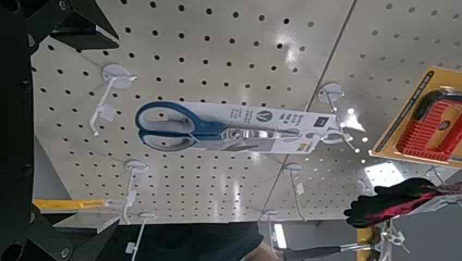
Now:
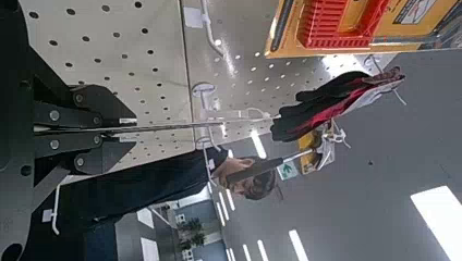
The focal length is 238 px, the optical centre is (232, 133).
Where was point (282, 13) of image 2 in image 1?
[390, 130]
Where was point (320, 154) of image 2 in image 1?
[378, 253]
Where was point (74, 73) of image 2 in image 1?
hidden
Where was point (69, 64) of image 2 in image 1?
hidden
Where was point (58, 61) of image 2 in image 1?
hidden
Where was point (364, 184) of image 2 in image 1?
out of view
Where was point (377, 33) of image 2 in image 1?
[454, 153]
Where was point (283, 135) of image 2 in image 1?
[360, 219]
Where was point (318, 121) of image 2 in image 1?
[387, 215]
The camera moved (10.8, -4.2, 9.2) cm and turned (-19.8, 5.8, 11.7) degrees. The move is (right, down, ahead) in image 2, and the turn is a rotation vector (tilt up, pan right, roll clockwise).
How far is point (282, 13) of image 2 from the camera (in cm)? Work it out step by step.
Same point in image 1: (390, 130)
Lens distortion: small
Corrected for the turn = (390, 130) rotated by (19.8, -5.8, -11.7) degrees = (357, 16)
Disparity in x = 357 - 282 = 75 px
Pixels from centre = 357 - 232 = 125 px
Depth = (focal length · move right - pixels from centre · move ahead) / disparity = (238 · 10.8 - 125 · 9.2) / 75 = (2570.4 - 1150) / 75 = 1420.4 / 75 = 18.9 cm
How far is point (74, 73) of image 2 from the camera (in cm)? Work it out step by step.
Same point in image 1: hidden, so can't triangulate
Estimated depth ≈ 26.5 cm
